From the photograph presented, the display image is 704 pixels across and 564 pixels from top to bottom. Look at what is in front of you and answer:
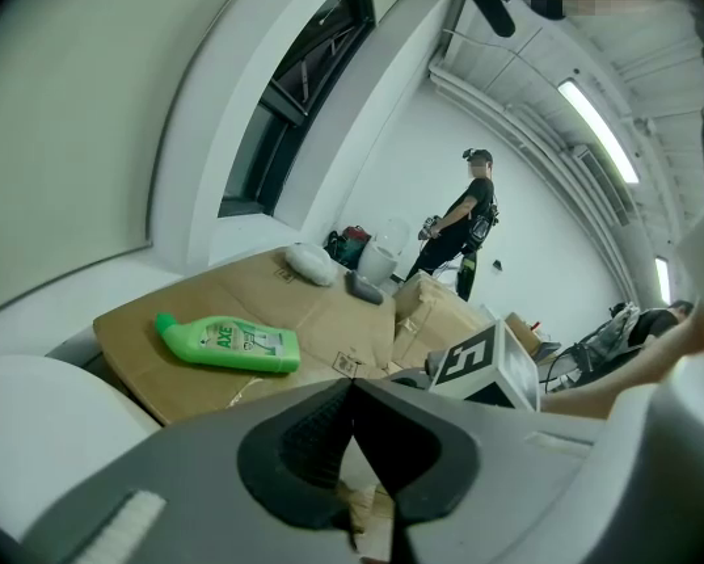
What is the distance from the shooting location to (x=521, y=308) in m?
2.684

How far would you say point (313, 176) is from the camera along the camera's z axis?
1.122 metres

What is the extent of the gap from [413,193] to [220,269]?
8.134 feet

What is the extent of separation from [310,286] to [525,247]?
10.693 feet

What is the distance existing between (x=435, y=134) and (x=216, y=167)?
266.2cm

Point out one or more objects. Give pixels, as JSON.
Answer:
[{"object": "person", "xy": [462, 235]}]

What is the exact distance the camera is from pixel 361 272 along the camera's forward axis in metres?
2.275

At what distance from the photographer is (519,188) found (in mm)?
2091

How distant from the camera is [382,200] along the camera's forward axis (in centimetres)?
243.7

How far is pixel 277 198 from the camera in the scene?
47.08 inches

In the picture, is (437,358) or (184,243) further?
(184,243)

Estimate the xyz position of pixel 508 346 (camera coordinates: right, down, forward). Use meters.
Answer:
(0.115, 0.048, 0.120)

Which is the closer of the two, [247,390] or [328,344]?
[247,390]

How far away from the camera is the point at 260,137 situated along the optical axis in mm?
1030

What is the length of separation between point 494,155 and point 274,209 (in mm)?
2770

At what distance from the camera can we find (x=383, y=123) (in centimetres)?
149.8

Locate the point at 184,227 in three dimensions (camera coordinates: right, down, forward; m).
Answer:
(-0.441, -0.145, 0.423)

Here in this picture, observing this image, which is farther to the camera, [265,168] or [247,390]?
[265,168]
